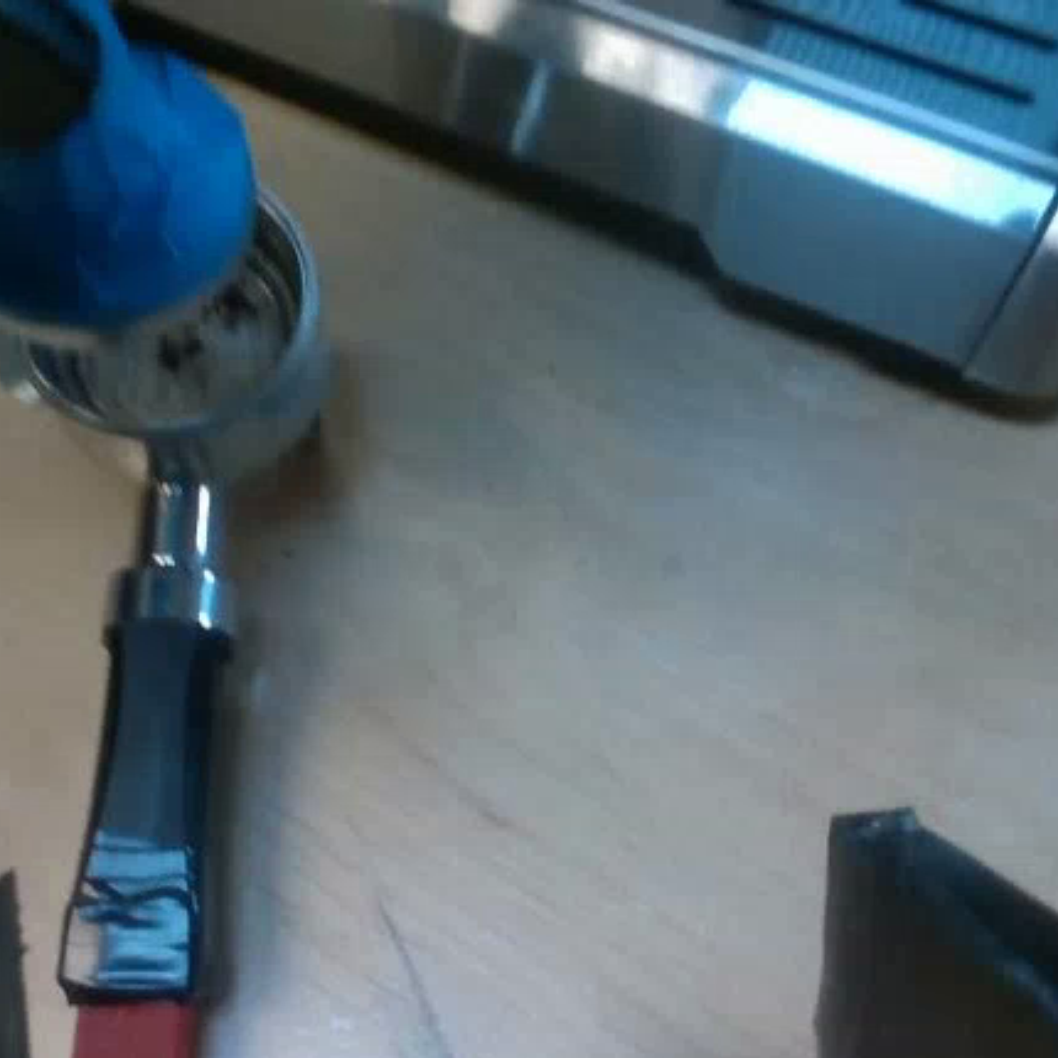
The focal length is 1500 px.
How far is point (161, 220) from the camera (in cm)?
22.6
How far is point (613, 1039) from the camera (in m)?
0.287
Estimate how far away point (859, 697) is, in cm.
31.3
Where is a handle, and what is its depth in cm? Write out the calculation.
Pixel: (136, 904)
Edge pixels: (127, 999), (171, 617)
Span in the image = sqrt((171 - 127)**2 + (999 - 617)**2) = 385 px
True span ~ 7.1 cm
Depth = focal length * true span / span in the image = 1500 * 7.1 / 385 = 27.7 cm
